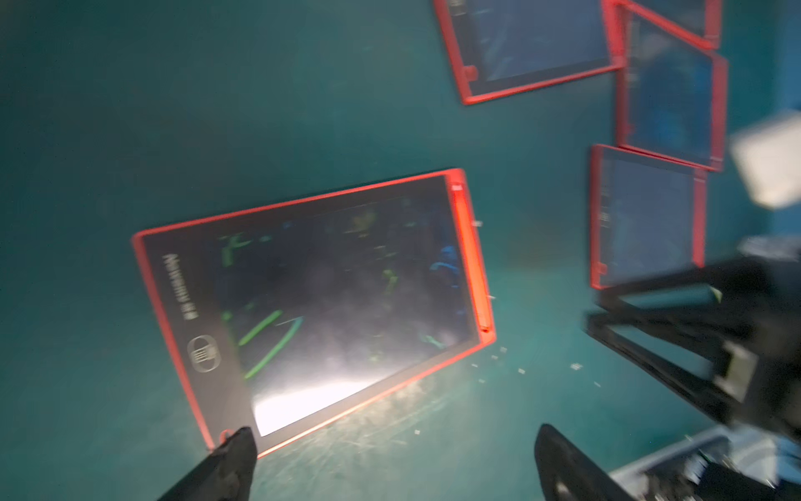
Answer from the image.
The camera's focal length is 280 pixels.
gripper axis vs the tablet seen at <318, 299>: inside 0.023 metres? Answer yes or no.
no
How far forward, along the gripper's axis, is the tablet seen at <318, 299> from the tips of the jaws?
0.099 metres
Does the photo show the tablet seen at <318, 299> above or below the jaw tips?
above
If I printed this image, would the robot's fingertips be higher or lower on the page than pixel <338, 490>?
higher
